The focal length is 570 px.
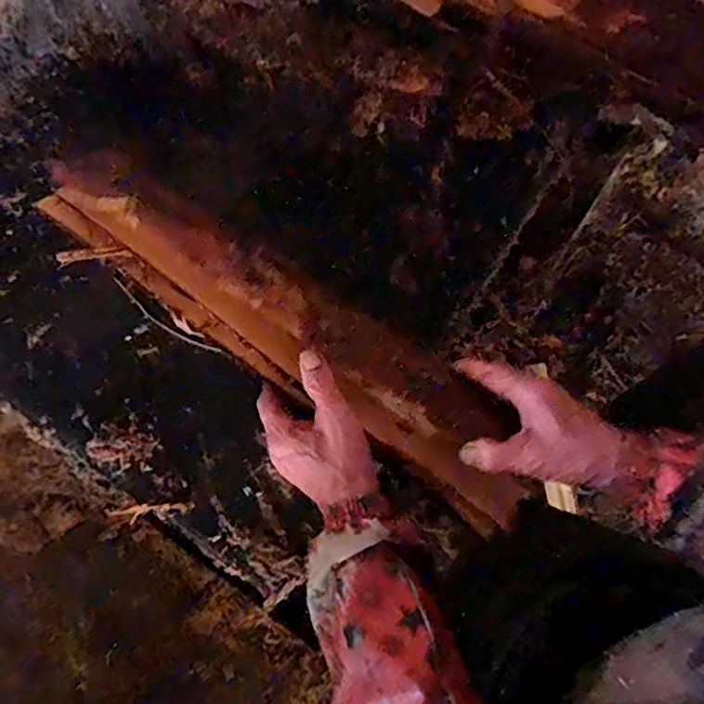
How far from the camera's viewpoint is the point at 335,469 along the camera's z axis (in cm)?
42.9

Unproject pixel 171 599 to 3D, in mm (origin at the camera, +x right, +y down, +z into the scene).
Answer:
(-429, 588, 1346)

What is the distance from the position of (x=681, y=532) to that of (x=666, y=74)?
17.63 inches

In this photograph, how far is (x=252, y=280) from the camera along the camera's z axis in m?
0.479

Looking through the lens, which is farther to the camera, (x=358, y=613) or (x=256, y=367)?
(x=256, y=367)

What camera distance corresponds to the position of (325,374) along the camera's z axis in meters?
0.454

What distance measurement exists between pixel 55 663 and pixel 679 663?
139.8 cm

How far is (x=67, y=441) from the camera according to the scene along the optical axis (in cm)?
51.6

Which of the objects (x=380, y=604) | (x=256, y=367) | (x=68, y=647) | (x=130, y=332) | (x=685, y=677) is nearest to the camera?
(x=685, y=677)

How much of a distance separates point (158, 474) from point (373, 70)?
1.526 feet

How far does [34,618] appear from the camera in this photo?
1.294 meters

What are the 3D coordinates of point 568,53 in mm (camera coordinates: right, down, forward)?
(223, -307, 583)

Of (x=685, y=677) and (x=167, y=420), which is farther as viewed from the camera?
(x=167, y=420)

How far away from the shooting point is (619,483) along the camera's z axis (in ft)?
1.301

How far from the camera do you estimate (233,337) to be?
0.488 metres

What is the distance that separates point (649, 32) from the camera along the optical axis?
556mm

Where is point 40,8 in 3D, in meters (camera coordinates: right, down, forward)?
(-0.320, -0.353, 0.582)

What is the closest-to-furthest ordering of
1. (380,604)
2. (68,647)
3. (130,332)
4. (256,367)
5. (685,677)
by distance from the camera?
(685,677) → (380,604) → (256,367) → (130,332) → (68,647)

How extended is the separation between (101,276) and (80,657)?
1.118 m

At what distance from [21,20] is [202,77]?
0.182 meters

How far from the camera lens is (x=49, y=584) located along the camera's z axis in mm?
1298

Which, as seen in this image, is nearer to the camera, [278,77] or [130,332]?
[130,332]

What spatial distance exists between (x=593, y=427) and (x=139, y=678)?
1.284 meters
